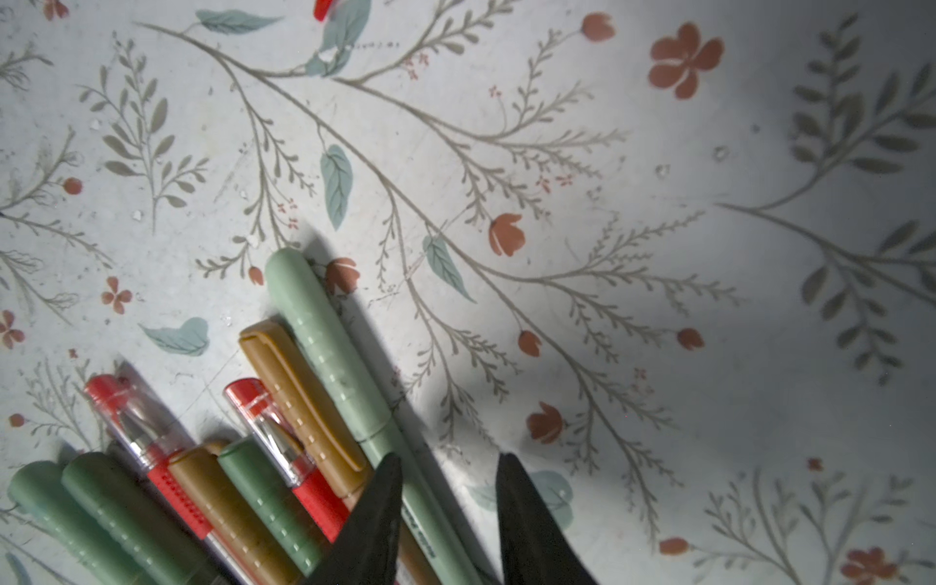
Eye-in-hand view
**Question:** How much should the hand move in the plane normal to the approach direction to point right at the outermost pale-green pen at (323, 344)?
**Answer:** Left: 39 mm, then up: 31 mm.

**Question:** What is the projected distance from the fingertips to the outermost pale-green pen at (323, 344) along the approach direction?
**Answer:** 16 mm.

